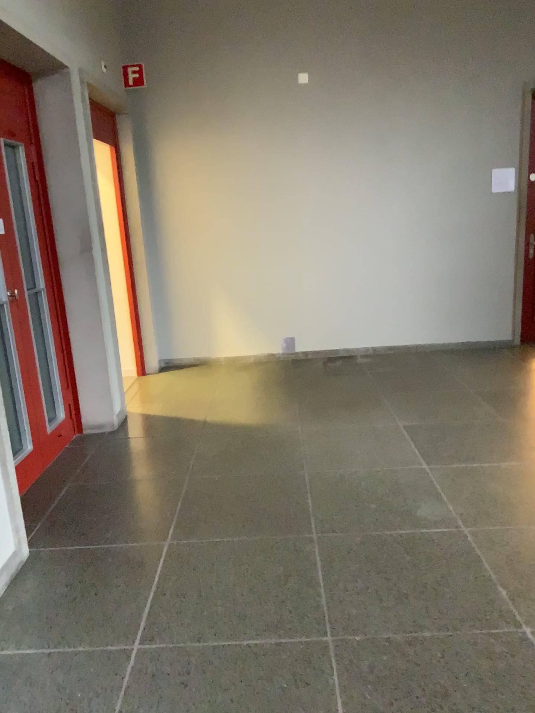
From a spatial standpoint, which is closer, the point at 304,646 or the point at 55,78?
the point at 304,646

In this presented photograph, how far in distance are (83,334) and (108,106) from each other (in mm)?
2064

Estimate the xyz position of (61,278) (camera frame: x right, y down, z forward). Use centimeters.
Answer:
(-137, -47, 394)

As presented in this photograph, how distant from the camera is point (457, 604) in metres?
2.20

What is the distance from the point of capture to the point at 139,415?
14.5 feet

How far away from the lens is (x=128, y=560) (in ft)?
8.54

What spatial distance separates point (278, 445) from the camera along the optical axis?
3.77m

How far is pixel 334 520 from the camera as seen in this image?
9.27 ft

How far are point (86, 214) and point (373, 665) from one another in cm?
323

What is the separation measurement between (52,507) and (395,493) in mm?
1800

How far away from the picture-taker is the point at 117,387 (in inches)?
170

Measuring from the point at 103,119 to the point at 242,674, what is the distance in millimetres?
4322

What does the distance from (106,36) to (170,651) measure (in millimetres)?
4508

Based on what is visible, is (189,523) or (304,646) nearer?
(304,646)

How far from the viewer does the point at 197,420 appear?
14.0 ft

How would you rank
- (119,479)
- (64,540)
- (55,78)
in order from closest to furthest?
(64,540) → (119,479) → (55,78)

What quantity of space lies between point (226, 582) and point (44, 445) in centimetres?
173

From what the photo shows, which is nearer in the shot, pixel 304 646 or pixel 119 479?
pixel 304 646

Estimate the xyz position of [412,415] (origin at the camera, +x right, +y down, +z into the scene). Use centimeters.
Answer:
(103, 47, 415)

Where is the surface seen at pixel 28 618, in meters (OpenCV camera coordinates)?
(-0.91, 1.03, 2.25)

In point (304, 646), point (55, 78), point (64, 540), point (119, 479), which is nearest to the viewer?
point (304, 646)

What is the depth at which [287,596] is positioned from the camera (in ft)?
7.54

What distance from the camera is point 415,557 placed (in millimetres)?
2502
